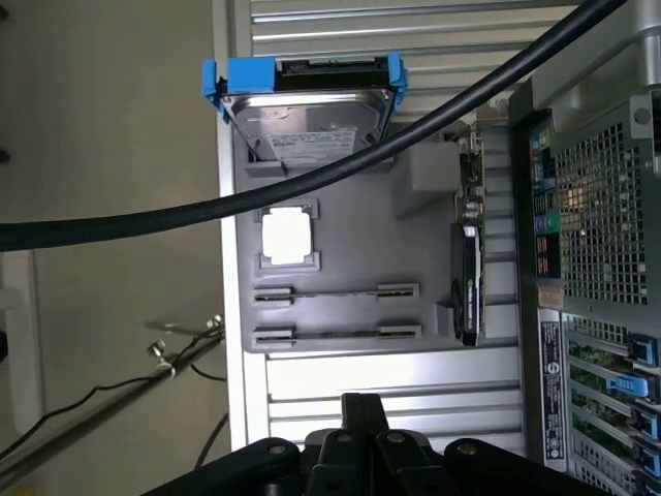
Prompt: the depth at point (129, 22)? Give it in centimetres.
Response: 129.3 centimetres

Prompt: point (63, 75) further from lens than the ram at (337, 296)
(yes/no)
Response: yes

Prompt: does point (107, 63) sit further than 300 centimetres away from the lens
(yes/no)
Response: no

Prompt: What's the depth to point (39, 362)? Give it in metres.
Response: 1.232 metres

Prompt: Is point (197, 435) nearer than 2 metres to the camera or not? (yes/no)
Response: yes

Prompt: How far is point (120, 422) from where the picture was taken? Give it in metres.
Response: 1.236 metres

